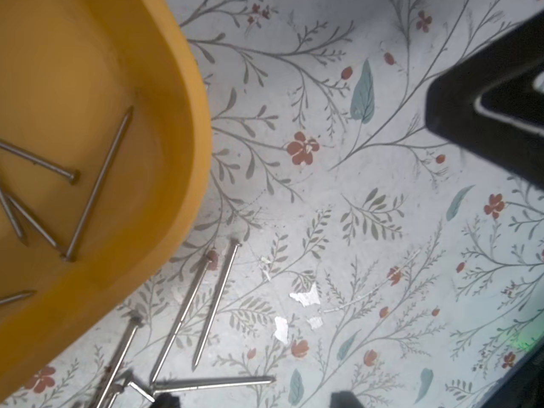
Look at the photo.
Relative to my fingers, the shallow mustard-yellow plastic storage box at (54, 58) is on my left.
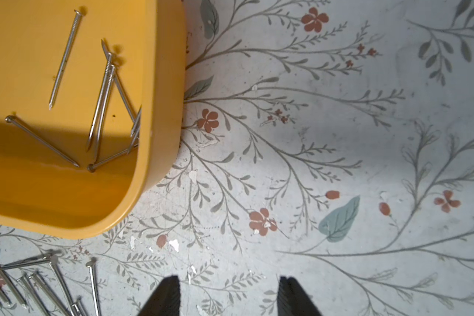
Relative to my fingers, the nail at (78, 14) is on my left.
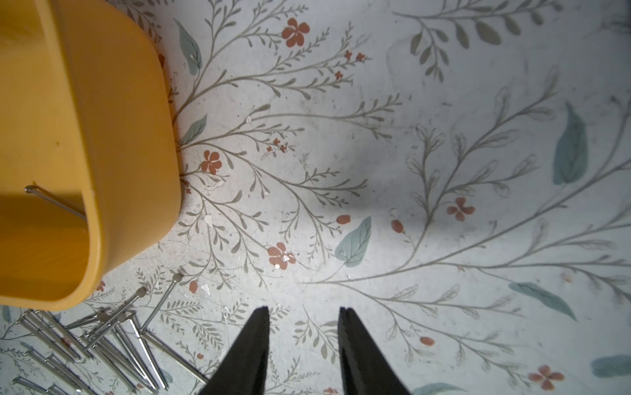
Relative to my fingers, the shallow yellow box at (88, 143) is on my left.
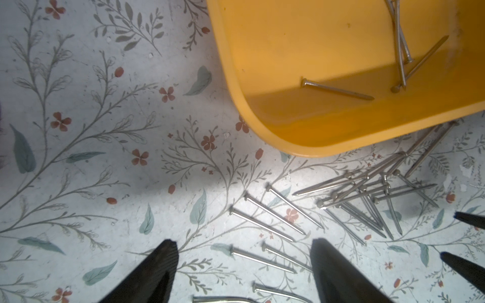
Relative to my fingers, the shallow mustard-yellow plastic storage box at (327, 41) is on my right.
